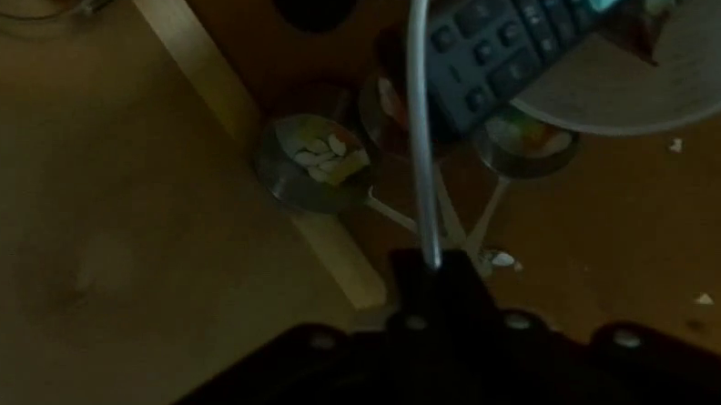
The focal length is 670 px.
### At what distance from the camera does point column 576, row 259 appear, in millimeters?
480 millimeters

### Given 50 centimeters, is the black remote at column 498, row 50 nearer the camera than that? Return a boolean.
true

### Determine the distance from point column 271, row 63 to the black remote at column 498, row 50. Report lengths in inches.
9.6 inches

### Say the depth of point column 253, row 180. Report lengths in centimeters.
46.3 centimeters

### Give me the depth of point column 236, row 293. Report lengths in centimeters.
42.8 centimeters

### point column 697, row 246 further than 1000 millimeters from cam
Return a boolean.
false

